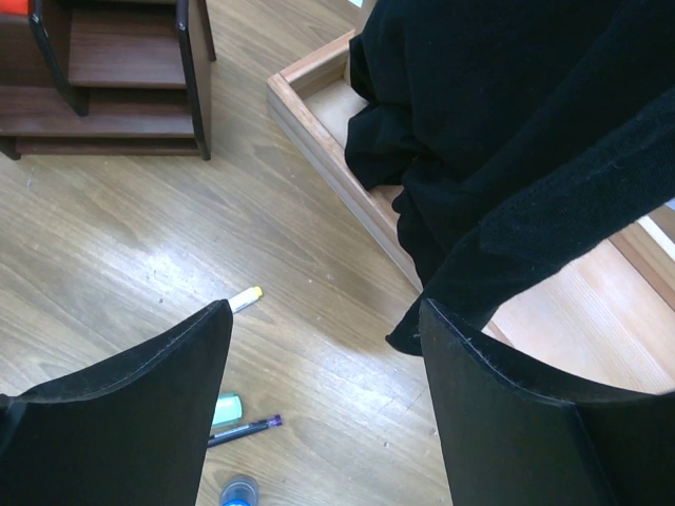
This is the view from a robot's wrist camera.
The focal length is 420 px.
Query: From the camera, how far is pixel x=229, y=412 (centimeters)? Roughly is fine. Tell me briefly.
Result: Approximately 36 centimetres.
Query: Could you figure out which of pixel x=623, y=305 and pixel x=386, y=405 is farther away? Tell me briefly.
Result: Pixel x=623, y=305 is more distant.
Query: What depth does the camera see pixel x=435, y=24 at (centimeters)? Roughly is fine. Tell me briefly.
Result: The camera is 19 centimetres from pixel x=435, y=24.
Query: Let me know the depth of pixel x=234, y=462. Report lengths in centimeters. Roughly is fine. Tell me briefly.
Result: I'd say 36 centimetres.
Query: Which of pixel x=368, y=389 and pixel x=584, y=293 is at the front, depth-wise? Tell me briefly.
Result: That's pixel x=368, y=389.
